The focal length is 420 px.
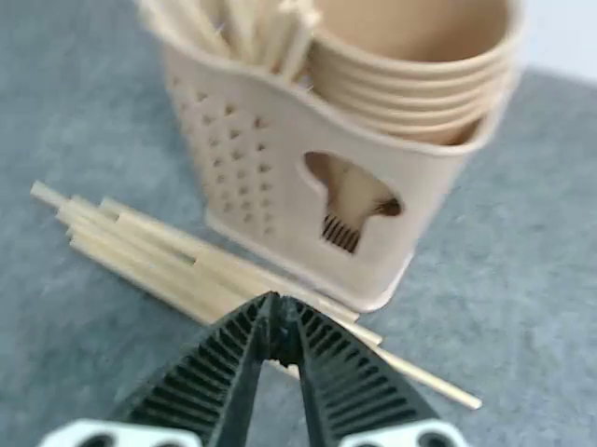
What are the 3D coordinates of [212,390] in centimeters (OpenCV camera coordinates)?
(-2.0, 3.5, 8.9)

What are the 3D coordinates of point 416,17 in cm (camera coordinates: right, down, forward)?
(4.5, -8.7, 17.8)

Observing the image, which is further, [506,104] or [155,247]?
[506,104]

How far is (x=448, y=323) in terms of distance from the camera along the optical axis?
26.7 cm

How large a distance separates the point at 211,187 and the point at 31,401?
150mm

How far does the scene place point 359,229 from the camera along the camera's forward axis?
0.21m

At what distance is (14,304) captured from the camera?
252 mm

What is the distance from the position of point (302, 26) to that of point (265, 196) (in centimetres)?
11.1

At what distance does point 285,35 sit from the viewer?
0.14 meters

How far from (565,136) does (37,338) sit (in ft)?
1.40

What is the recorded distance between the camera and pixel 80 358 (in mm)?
238

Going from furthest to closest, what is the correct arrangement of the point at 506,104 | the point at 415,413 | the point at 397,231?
the point at 506,104 → the point at 397,231 → the point at 415,413

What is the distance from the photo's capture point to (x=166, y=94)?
14.05 inches

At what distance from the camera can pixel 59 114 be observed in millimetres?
335

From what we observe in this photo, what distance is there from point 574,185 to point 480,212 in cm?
9.0

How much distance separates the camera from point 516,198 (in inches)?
12.88

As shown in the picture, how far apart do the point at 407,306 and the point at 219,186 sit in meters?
0.14

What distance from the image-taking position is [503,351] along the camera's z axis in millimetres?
261

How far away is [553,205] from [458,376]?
16.5 cm

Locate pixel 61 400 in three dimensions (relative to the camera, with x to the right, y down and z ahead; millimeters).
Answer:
(-133, 95, 226)

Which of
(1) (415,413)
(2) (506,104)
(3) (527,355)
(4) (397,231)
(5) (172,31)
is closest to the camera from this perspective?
(1) (415,413)

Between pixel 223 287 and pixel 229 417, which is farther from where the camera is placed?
pixel 223 287

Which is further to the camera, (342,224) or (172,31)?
(342,224)
